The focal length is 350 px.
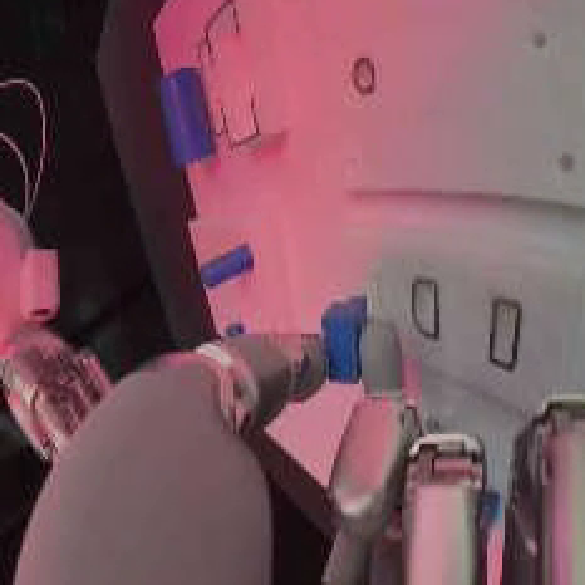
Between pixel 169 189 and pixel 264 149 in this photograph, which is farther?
pixel 169 189

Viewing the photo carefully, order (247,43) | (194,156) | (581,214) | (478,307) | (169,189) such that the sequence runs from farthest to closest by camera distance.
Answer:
(169,189) > (194,156) > (247,43) > (478,307) > (581,214)

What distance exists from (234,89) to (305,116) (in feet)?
0.16

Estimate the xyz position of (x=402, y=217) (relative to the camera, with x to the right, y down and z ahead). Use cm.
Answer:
(4.7, -2.8, 14.4)

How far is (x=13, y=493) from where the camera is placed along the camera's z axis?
0.91 m

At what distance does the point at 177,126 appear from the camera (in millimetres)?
243

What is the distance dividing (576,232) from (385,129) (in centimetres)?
7.7

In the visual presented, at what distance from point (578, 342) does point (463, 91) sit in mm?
80

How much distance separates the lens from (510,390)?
11.5 cm

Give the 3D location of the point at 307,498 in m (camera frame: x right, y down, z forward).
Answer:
(0.017, 0.191, 0.359)

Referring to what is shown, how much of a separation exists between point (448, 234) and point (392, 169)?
0.102 ft

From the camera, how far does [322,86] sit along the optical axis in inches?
6.02

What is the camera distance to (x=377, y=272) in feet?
0.53

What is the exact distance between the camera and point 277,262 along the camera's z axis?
234 millimetres

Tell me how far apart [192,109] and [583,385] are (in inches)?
10.53

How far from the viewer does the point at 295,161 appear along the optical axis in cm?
19.3

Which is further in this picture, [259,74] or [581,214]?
[259,74]

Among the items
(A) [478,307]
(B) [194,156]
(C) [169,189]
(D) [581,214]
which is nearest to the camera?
(D) [581,214]

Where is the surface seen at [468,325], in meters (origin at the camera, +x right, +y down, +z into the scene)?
(0.070, 0.008, 0.125)

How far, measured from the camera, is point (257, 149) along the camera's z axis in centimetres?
22.0

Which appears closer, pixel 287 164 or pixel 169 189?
pixel 287 164

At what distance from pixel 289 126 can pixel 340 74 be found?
4.9cm

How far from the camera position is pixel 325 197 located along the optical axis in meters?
0.18
